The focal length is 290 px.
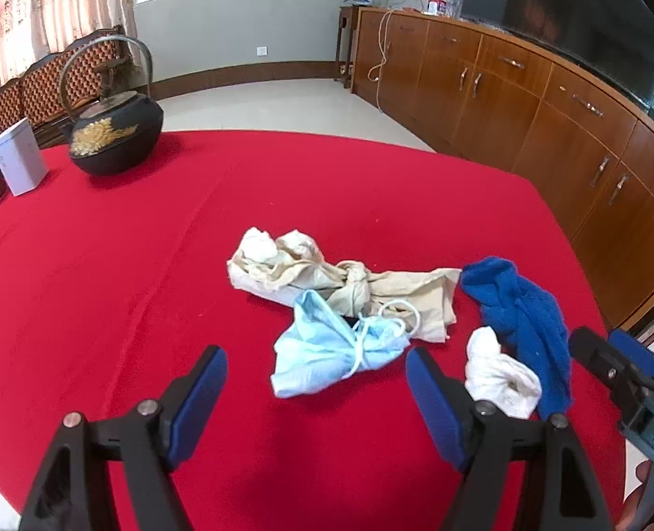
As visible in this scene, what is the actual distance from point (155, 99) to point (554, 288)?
9.228 ft

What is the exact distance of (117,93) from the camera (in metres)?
1.359

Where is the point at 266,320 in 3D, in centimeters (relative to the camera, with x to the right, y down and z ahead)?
(-4.0, 3.6, 18.2)

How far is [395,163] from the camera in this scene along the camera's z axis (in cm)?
33.2

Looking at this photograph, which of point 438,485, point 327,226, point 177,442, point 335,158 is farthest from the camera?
point 335,158

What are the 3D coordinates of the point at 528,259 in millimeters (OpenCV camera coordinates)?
(209, -8, 243)

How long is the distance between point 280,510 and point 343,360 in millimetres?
92

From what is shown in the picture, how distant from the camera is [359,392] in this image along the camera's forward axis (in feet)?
0.509

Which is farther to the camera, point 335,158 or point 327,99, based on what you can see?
point 327,99

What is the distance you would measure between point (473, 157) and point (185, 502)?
1.468m

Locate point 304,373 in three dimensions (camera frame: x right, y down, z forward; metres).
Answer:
(-0.011, 0.054, 0.134)

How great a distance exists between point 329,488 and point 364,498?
0.81 inches

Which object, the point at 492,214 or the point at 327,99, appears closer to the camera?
the point at 492,214

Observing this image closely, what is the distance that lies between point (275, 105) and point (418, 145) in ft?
3.288

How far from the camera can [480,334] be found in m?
0.162

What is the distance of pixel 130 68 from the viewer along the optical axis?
4.892ft

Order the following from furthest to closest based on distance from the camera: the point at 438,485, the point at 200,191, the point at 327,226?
the point at 200,191
the point at 327,226
the point at 438,485

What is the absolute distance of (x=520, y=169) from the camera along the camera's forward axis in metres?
0.934

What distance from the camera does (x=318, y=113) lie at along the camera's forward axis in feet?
5.376

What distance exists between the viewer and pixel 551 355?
0.457 ft

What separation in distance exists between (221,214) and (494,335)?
24.2 centimetres

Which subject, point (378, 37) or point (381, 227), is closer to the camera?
point (381, 227)

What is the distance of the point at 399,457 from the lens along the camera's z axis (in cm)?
13.0
